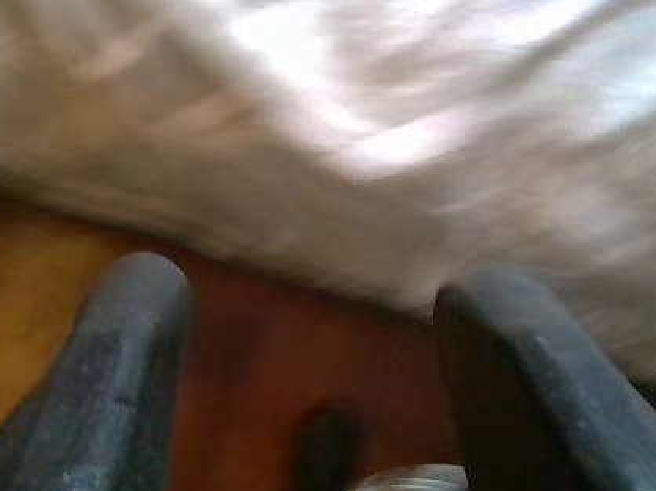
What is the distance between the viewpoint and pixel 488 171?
0.301 meters

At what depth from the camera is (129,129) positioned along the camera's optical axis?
29.4cm

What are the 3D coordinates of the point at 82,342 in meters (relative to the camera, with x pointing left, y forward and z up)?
(0.028, 0.069, -0.011)

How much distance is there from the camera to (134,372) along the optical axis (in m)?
0.065

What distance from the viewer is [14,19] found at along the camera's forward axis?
11.22 inches

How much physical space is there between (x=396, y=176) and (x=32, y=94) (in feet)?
0.586

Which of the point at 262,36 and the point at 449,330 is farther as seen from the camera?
the point at 262,36

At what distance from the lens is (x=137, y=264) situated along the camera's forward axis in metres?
0.094

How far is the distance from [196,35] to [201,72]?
0.017 m

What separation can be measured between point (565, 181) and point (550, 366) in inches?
9.80

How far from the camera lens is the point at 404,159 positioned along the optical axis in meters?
0.298

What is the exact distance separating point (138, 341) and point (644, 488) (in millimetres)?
52

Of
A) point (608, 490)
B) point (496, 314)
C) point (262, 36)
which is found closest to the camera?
point (608, 490)

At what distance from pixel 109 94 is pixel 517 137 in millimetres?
187

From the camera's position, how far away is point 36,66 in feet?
0.945

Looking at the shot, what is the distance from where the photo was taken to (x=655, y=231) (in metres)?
0.309

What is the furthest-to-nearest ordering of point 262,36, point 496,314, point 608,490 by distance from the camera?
point 262,36 → point 496,314 → point 608,490

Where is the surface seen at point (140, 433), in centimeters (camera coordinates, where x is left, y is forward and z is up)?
(1.9, 6.2, -1.9)

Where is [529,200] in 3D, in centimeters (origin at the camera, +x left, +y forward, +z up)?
(-9.3, 30.7, 2.1)

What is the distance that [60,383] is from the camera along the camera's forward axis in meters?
0.063

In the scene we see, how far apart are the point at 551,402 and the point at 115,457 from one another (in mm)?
45

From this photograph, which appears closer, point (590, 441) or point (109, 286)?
point (590, 441)

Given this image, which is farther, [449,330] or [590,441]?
[449,330]
